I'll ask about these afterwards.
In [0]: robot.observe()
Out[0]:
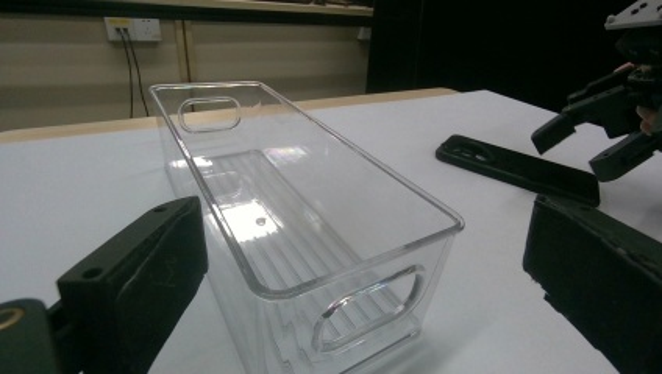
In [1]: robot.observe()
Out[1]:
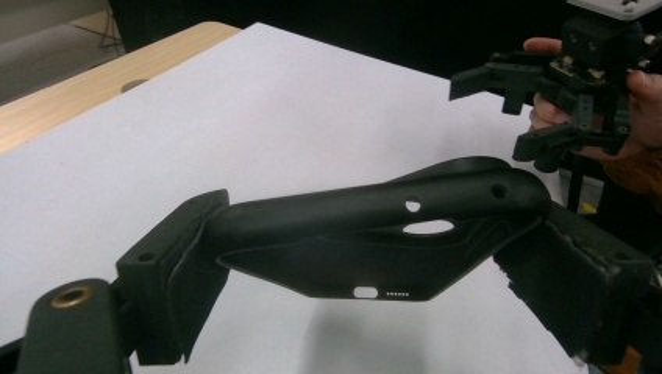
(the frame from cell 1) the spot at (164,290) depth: 7 cm.
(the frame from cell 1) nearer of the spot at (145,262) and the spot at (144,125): The spot at (145,262).
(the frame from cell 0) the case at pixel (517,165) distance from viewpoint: 37 cm.
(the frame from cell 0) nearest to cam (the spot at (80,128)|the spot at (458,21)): The spot at (80,128).
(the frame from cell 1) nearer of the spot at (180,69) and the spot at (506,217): The spot at (506,217).
